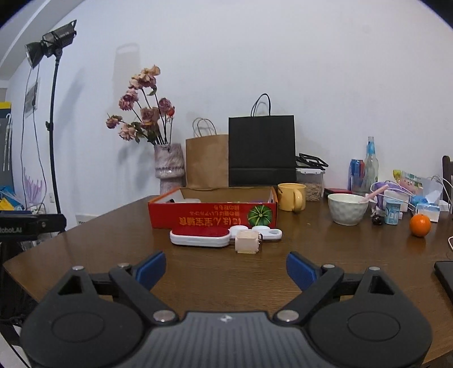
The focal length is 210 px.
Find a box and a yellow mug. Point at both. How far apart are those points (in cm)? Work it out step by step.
Box: pixel (249, 206), depth: about 48.6 cm
Yellow mug: pixel (291, 193), depth: about 63.4 cm
Gap across the image: about 15.4 cm
Depth gap = 63.4 - 48.6 = 14.8 cm
Distance = sqrt(gap across the image^2 + depth gap^2) = sqrt(15.4^2 + 14.8^2) = 21.4 cm
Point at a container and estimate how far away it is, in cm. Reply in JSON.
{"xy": [312, 178], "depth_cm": 74.2}
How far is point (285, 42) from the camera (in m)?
0.707
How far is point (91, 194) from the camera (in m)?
1.180
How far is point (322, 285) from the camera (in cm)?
7.2
